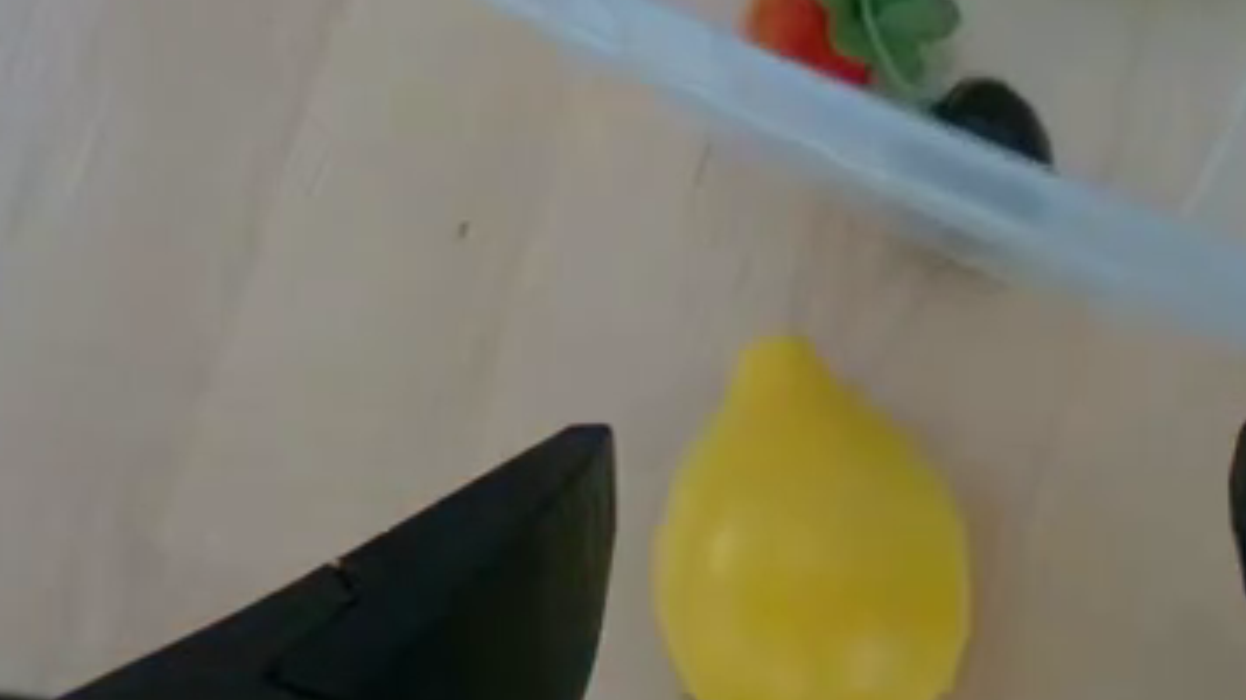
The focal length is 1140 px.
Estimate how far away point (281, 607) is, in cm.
6.7
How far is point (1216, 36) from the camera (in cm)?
19.1
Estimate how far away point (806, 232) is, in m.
0.19
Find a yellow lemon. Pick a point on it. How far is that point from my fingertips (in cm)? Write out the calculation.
Where the fingertips would meet: pixel (895, 476), depth ≈ 11.0 cm
Yellow lemon: pixel (817, 533), depth ≈ 14.7 cm
Ahead = object depth - fingertip depth = 14.7 - 11.0 = 3.7 cm
Right of the fingertips ≈ -0.7 cm
Down from the fingertips ≈ 1.4 cm
Total distance = √(ahead² + right² + down²) = √(3.7² + (-0.7)² + 1.4²) = 4.0 cm
